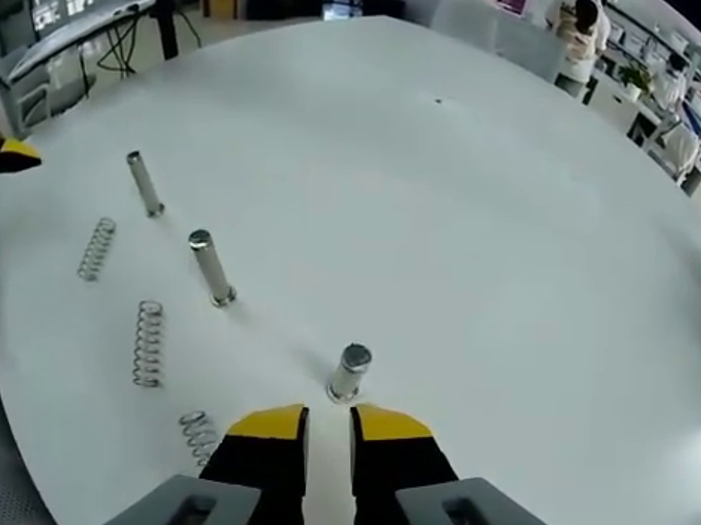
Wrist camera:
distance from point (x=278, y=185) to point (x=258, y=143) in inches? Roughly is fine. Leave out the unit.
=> 3
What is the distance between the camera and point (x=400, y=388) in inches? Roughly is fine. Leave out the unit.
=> 7
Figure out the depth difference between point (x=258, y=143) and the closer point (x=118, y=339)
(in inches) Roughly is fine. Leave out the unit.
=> 5
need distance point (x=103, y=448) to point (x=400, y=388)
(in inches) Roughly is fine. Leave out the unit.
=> 7
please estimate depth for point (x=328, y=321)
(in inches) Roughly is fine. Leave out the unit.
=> 7
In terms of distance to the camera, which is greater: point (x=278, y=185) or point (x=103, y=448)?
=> point (x=278, y=185)
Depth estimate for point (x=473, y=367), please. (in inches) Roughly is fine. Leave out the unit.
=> 7
